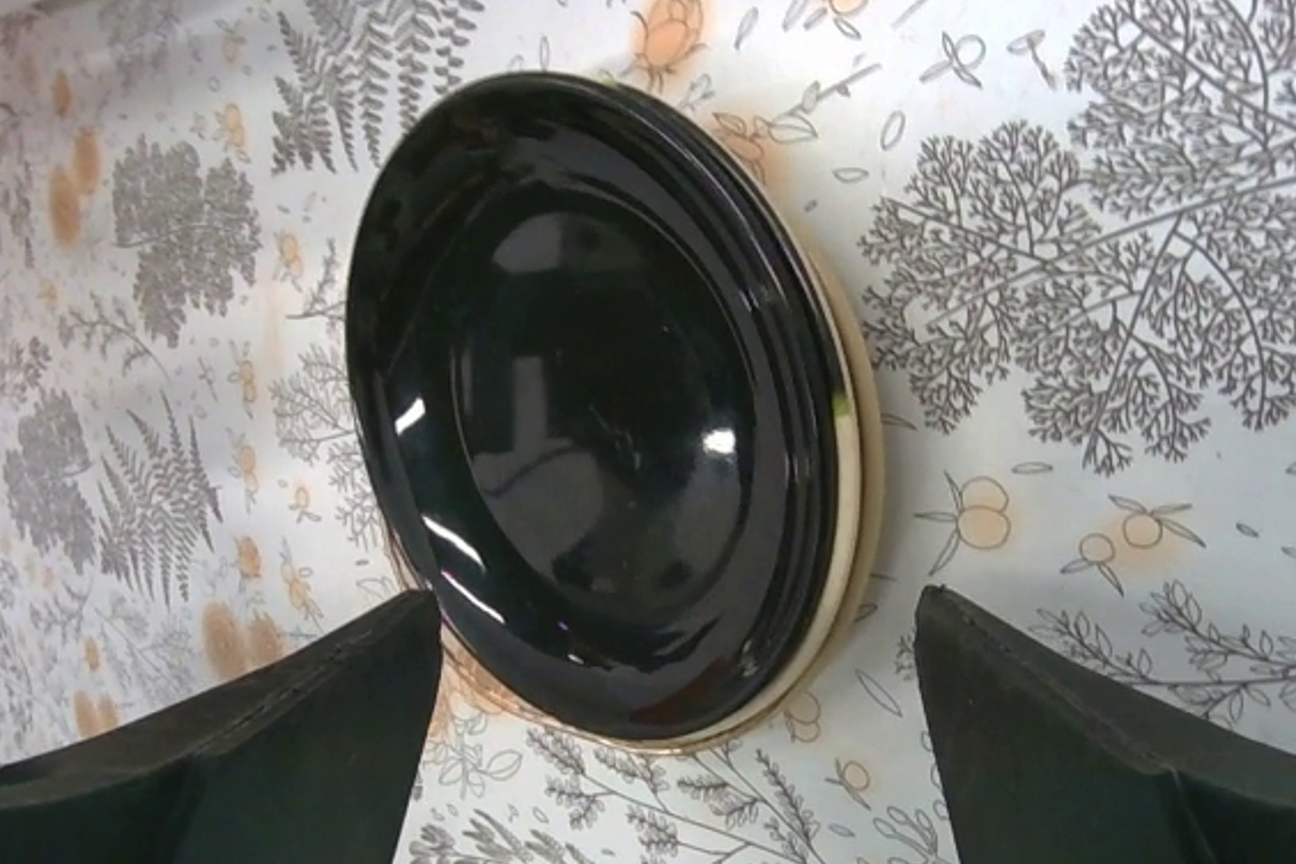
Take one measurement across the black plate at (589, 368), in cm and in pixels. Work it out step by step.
Actual size ≈ 14.1 cm
Opposite edges: (488, 82), (708, 725)
Apparent size = √((708 − 488)² + (725 − 82)²) = 680 px
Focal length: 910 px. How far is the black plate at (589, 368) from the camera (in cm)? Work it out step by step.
Distance = focal length × actual size ÷ apparent size = 910 × 14.1 ÷ 680 = 18.9 cm
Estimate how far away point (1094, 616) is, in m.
0.17
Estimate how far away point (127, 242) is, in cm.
41.0
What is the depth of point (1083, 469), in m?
0.17
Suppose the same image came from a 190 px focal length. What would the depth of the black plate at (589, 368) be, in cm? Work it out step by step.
Distance = focal length × actual size ÷ apparent size = 190 × 14.1 ÷ 680 = 3.9 cm
